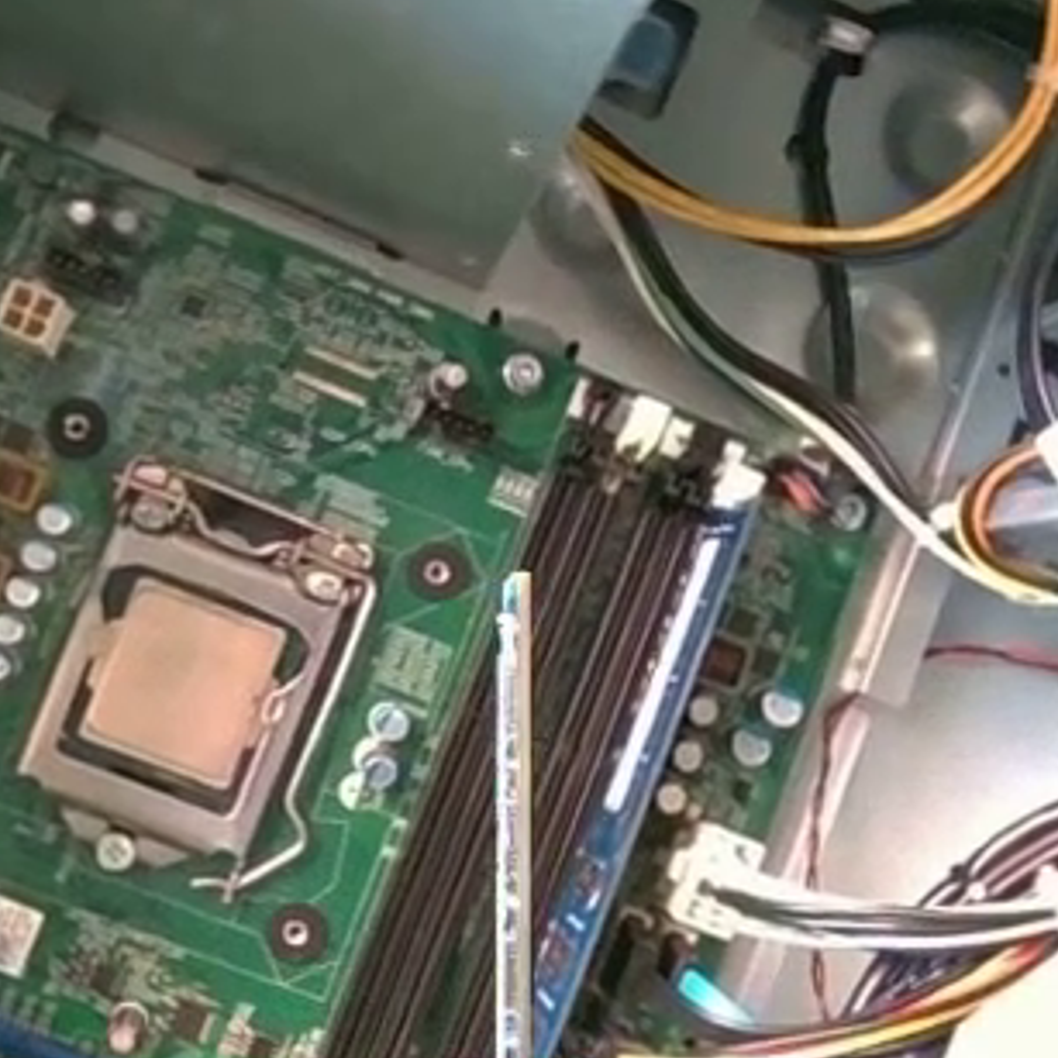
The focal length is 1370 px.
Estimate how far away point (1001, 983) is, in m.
0.224
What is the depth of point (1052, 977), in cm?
30.2
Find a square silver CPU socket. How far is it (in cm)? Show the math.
Position in the image: (211, 642)
Edge pixels: (139, 837), (261, 500)
Apparent size = sqrt((261 - 139)^2 + (837 - 500)^2) = 358 px
Real size ≈ 6.8 cm
Depth = focal length * real size / apparent size = 1370 * 6.8 / 358 = 26.0 cm
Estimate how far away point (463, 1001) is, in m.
0.263
